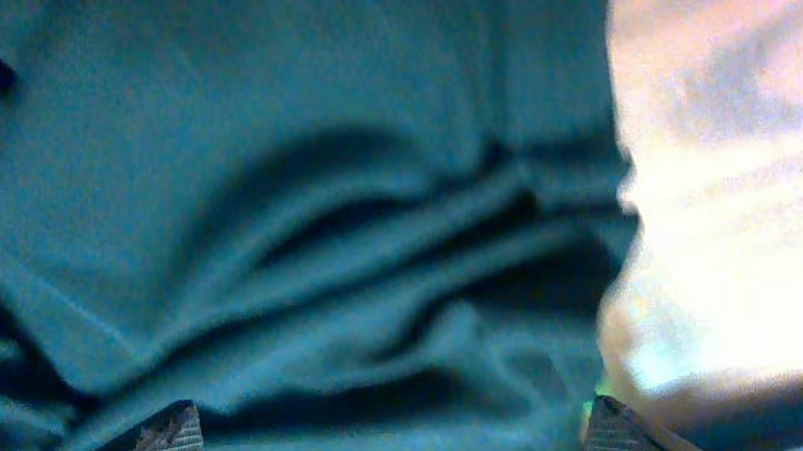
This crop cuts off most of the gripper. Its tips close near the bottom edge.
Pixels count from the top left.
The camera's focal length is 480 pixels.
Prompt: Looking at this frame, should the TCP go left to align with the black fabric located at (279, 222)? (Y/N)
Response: Y.

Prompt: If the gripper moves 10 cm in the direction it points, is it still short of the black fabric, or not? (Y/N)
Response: N.

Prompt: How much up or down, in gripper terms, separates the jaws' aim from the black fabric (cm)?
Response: 2.0 cm up.

